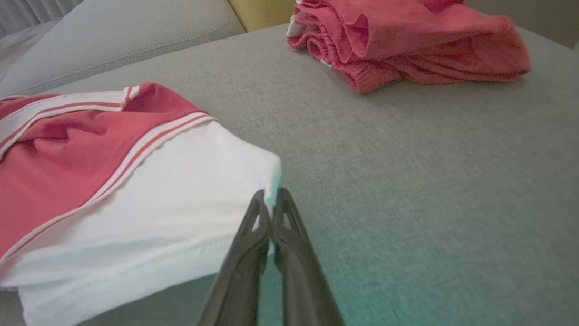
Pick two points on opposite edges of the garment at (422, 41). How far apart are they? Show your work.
Real size: about 19.6 cm
Endpoints: (287, 38), (523, 44)
Size in the image = sqrt((523 - 287)^2 + (44 - 38)^2) = 236 px
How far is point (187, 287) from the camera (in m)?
0.130
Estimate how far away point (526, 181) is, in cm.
14.2
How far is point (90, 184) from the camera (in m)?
0.162
